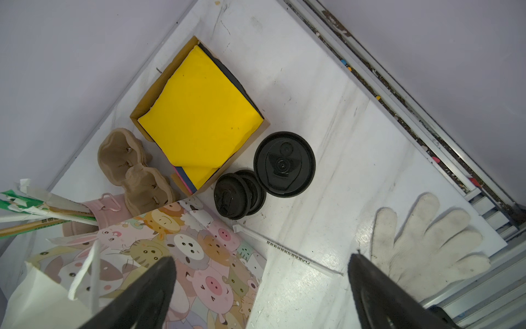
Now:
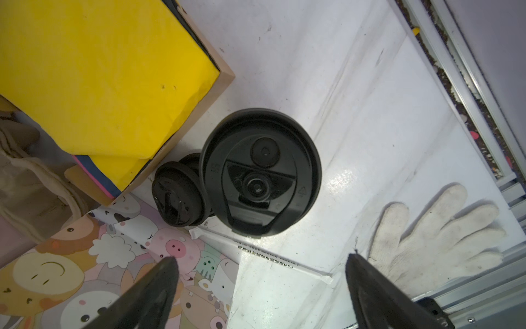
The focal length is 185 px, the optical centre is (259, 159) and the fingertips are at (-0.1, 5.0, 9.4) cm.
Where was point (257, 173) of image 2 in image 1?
[282, 158]
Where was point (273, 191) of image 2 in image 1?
[290, 167]
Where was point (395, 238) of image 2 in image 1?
[390, 238]
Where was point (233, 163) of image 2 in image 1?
[271, 153]
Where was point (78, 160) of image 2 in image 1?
[176, 170]
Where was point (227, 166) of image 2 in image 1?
[268, 155]
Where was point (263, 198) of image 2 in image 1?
[285, 170]
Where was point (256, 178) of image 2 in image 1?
[282, 160]
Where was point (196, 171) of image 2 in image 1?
[244, 178]
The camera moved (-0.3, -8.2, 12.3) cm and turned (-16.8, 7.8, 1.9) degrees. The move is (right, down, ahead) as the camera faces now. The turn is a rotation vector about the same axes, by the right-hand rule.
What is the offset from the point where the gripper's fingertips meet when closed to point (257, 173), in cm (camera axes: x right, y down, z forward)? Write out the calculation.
Same point in image 1: (282, 158)
Lens distortion: small
With the camera's turn undone = (282, 158) rotated by (16.8, -7.8, -1.9) degrees = (256, 102)
Parallax in y = 102 - 173 = -71 px
Pixels from centre = 102 - 159 = -57 px
Depth = (focal length · move down - pixels from centre · move ahead) / parallax = (185 · (-8.2) - (-57) · 12.3) / (-71) = (-1517 - (-701.1)) / (-71) = -815.9 / (-71) = 11.5 cm
Right of the camera = (x - centre x) · depth / focal length = (257 - 259) · 11.5 / 185 = -0.1 cm
Down from the camera = (y - centre y) · depth / focal length = (173 - 159) · 11.5 / 185 = 0.9 cm
Offset = (right, down, depth) - fingertips = (-0.1, 0.9, 11.5) - (-0.1, 5.0, 9.4) = (0.0, -4.1, 2.1) cm
Would closing now pinch that exact spot? no
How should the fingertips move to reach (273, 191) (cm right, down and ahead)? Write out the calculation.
Same point in image 1: (290, 167)
Lens distortion: small
With the camera's turn undone = (290, 167) rotated by (16.8, -7.8, -1.9) degrees = (264, 111)
Parallax in y = 111 - 191 = -80 px
Pixels from centre = 111 - 159 = -48 px
Depth = (focal length · move down - pixels from centre · move ahead) / parallax = (185 · (-8.2) - (-48) · 12.3) / (-80) = (-1517 - (-590.4)) / (-80) = -926.6 / (-80) = 11.6 cm
Right of the camera = (x - centre x) · depth / focal length = (273 - 259) · 11.6 / 185 = 0.9 cm
Down from the camera = (y - centre y) · depth / focal length = (191 - 159) · 11.6 / 185 = 2.0 cm
Offset = (right, down, depth) - fingertips = (0.9, 2.0, 11.6) - (-0.1, 5.0, 9.4) = (1.0, -3.0, 2.2) cm
Would closing now pinch that exact spot? no
